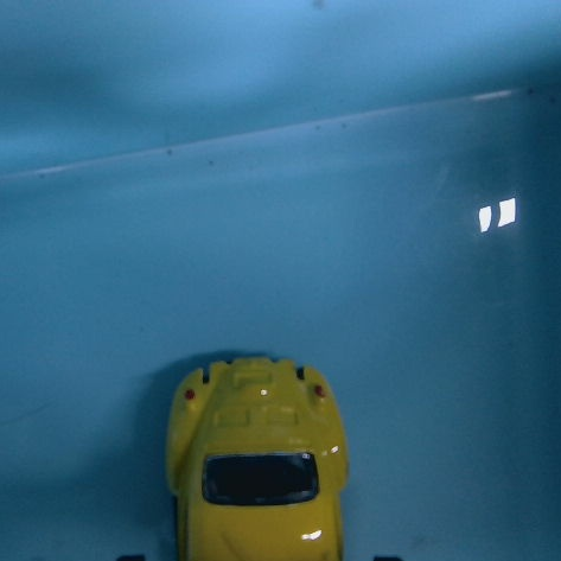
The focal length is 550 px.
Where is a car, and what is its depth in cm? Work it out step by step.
Location: (256, 447)
Edges: (166, 463), (348, 463)
Apparent span = 348 - 166 = 182 px
Real span ≈ 4.4 cm
Distance from the camera = focal length × real span / apparent span = 550 × 4.4 / 182 = 13.3 cm
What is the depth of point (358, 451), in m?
0.160
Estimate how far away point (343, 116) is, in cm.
14.6
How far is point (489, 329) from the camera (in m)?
0.153
